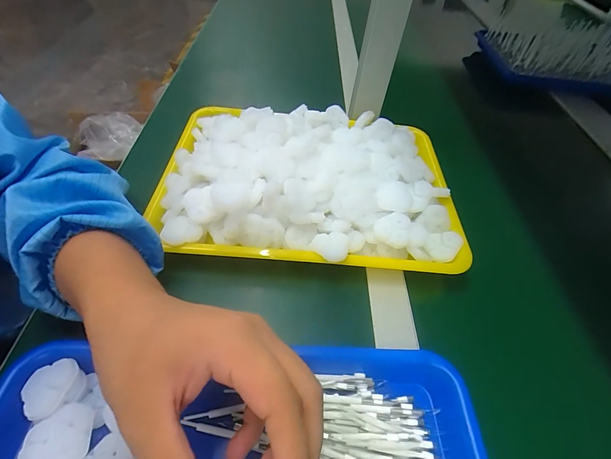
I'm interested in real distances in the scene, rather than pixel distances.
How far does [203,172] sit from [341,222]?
0.527ft

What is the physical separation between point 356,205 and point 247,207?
113 mm

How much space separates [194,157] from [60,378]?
0.236 metres

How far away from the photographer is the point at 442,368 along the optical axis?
0.249 m

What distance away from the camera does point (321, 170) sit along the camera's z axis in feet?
1.119

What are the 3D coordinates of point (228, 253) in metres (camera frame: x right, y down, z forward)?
(-0.074, 0.023, 0.306)

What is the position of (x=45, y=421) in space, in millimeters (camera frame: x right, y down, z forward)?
(-166, 122, 203)

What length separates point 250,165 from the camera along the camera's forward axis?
1.119 feet

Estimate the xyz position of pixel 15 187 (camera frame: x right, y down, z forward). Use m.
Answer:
(-0.211, -0.030, 0.231)

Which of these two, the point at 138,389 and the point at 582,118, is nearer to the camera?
the point at 138,389

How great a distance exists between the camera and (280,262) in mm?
317

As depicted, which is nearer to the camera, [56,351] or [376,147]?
[56,351]

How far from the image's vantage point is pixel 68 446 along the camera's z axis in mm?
197

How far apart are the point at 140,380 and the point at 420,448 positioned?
0.189m

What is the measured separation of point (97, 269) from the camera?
0.210m

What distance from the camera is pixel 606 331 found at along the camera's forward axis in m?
0.930

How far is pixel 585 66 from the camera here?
25.70 inches

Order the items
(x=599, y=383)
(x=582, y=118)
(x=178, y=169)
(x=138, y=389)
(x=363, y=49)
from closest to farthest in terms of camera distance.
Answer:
1. (x=138, y=389)
2. (x=178, y=169)
3. (x=363, y=49)
4. (x=582, y=118)
5. (x=599, y=383)

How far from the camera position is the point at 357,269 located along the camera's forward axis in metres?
0.320

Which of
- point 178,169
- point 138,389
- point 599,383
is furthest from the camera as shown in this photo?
point 599,383

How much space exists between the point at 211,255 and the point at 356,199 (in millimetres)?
158

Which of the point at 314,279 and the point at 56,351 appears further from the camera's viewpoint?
the point at 314,279

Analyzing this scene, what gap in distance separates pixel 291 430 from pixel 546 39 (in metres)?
0.905
